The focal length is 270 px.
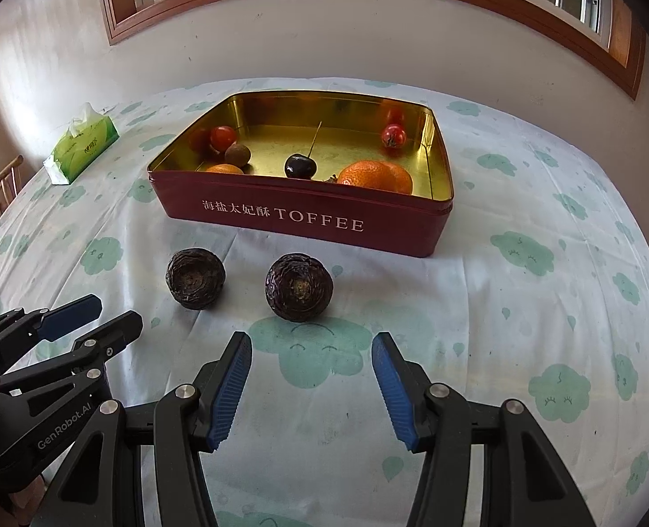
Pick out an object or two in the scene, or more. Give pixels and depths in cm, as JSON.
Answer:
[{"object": "dark cherry", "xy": [300, 167], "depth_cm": 22.1}, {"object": "red TOFFEE tin", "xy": [313, 220], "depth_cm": 18.2}]

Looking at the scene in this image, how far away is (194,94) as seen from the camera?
436mm

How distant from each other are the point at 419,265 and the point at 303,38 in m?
0.60

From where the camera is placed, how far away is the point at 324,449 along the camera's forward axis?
0.12 m

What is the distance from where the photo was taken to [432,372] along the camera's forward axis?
0.453 feet

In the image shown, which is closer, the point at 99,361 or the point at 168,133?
the point at 99,361

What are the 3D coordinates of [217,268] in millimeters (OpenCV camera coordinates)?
(-66, 3, 160)

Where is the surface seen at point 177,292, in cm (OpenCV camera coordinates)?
(-9.0, 1.8, 14.9)

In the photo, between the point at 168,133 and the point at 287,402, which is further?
the point at 168,133

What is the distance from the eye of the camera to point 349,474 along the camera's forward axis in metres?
0.11

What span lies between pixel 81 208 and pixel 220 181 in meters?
0.24

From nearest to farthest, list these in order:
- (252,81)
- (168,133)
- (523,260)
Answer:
(523,260), (168,133), (252,81)

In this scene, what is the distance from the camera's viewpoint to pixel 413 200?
151 millimetres

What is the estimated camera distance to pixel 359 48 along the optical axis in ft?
1.51

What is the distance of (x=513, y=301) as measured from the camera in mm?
163

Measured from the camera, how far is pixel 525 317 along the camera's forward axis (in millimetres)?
155

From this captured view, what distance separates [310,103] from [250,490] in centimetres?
35.2

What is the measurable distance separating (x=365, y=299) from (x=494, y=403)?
106 mm
